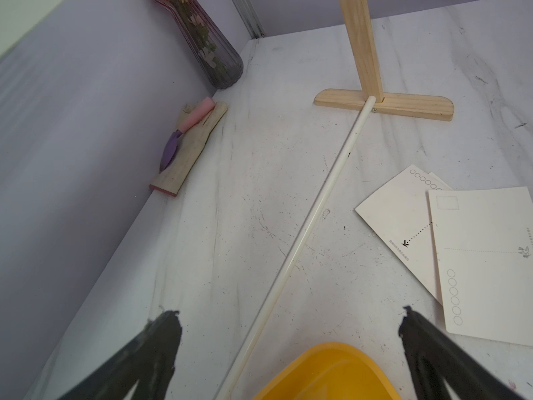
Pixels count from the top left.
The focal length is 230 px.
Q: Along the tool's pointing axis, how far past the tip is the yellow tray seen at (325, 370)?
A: 7.2 cm.
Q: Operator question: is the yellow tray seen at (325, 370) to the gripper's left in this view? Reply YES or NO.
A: NO.
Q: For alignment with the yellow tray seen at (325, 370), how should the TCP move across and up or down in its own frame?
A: Right by 3.3 cm / down by 17.2 cm.
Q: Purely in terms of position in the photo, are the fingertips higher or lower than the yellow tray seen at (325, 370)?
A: Higher.
